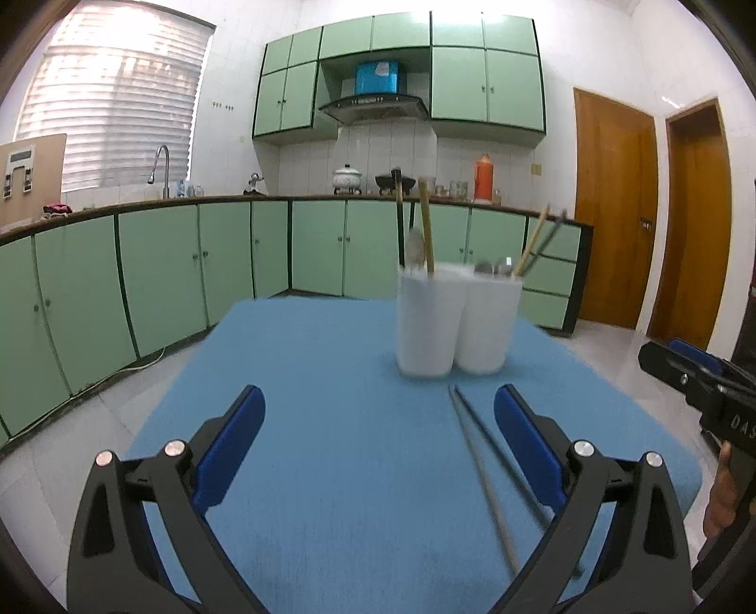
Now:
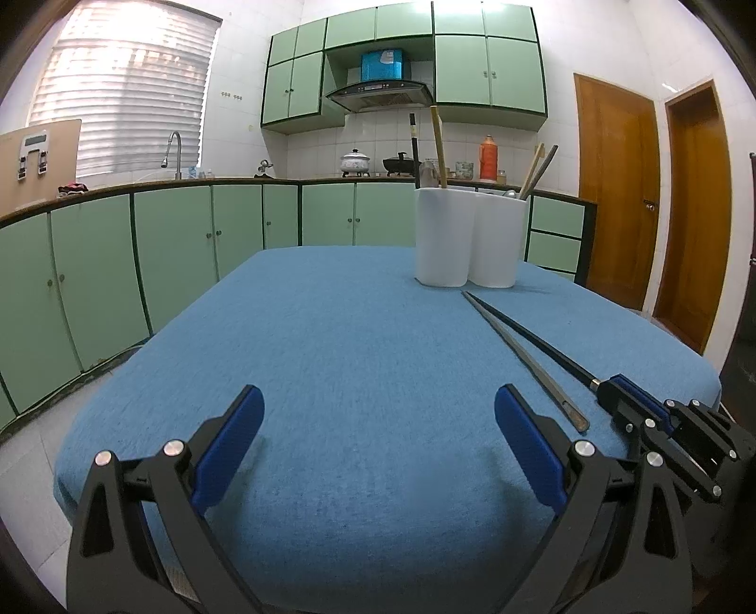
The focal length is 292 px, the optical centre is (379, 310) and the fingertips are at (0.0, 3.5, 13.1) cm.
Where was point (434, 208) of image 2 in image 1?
[420, 297]
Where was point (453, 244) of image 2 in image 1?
[436, 336]
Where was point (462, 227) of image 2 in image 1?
[449, 317]
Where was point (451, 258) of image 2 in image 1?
[436, 348]
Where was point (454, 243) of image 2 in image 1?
[438, 335]
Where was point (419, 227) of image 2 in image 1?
[402, 311]
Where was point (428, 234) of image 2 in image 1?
[412, 323]
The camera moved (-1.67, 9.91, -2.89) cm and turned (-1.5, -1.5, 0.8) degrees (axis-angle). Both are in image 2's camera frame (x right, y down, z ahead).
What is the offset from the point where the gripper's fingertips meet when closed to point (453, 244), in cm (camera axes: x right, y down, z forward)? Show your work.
In image 1: (436, 336)
Lens distortion: small
With the camera's turn undone = (436, 336) rotated by (1.5, 1.5, -0.8) degrees = (444, 328)
Parallax in y = 328 − 244 = 84 px
Pixels from centre = 328 − 310 = 18 px
Depth = (focal length × move down − pixels from centre × move ahead) ÷ parallax = (292 × 9.91 − 18 × (-2.89)) ÷ 84 = (2893.72 − (-52.02)) ÷ 84 = 2945.74 ÷ 84 = 35.1 cm
Right of the camera ≈ 9.2 cm
Down from the camera ≈ -8.2 cm
Offset = (right, down, depth) − fingertips = (9.2, -8.2, 35.1) − (0.0, 3.5, 13.1) = (9.2, -11.7, 22.0) cm
If I closed now, would that point be between the fingertips? no
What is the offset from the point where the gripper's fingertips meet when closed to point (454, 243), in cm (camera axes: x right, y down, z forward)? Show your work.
In image 1: (438, 335)
Lens distortion: small
With the camera's turn undone = (438, 335) rotated by (1.5, 1.5, -0.8) degrees = (446, 327)
Parallax in y = 327 − 243 = 84 px
Pixels from centre = 327 − 310 = 17 px
Depth = (focal length × move down − pixels from centre × move ahead) ÷ parallax = (292 × 9.91 − 17 × (-2.89)) ÷ 84 = (2893.72 − (-49.13)) ÷ 84 = 2942.85 ÷ 84 = 35.0 cm
Right of the camera ≈ 9.4 cm
Down from the camera ≈ -8.3 cm
Offset = (right, down, depth) − fingertips = (9.4, -8.3, 35.0) − (0.0, 3.5, 13.1) = (9.4, -11.8, 21.9) cm
If I closed now, would that point be between the fingertips? no
